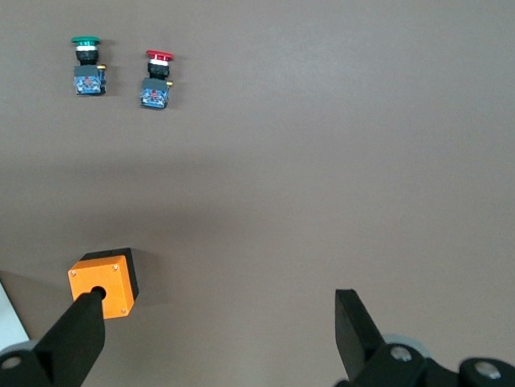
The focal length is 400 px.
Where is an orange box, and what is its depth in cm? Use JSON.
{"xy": [106, 272], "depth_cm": 54.4}
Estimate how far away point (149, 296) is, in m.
0.615
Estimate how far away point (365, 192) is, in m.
0.601
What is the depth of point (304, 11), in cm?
56.4
